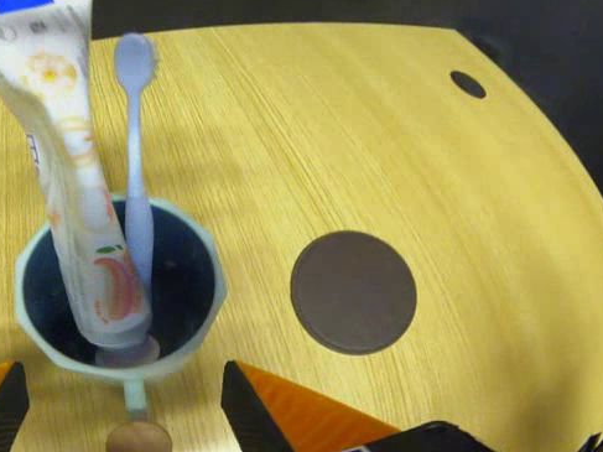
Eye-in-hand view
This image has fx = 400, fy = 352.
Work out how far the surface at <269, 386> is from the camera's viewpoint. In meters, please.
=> 0.134
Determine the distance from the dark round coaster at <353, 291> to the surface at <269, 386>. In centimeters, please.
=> 13.9
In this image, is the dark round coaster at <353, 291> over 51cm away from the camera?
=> Nope
